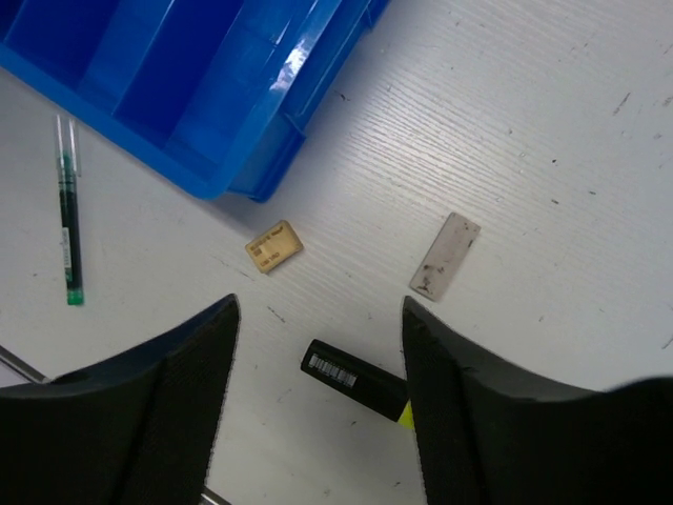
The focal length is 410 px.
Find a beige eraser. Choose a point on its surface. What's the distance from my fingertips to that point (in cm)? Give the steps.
Where the fingertips would meet: pixel (319, 304), depth ≈ 14.9 cm
Beige eraser: pixel (269, 249), depth ≈ 27.4 cm
Forward = object depth − fingertip depth = 27.4 − 14.9 = 12.5 cm
Right of the fingertips ≈ -3.8 cm
Down from the fingertips ≈ -2.2 cm
Total distance = √(forward² + right² + down²) = √(12.5² + (-3.8)² + (-2.2)²) = 13.2 cm
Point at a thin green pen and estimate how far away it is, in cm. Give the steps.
Location: (66, 144)
Edge pixels: (65, 117), (77, 304)
Apparent size = √((77 − 65)² + (304 − 117)²) = 187 px
Actual size ≈ 14.1 cm
Depth = focal length × actual size ÷ apparent size = 410 × 14.1 ÷ 187 = 30.9 cm
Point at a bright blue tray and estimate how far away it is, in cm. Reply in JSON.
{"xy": [208, 88], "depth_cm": 28.4}
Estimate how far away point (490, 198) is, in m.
0.26
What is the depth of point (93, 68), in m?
0.30
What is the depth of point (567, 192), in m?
0.25
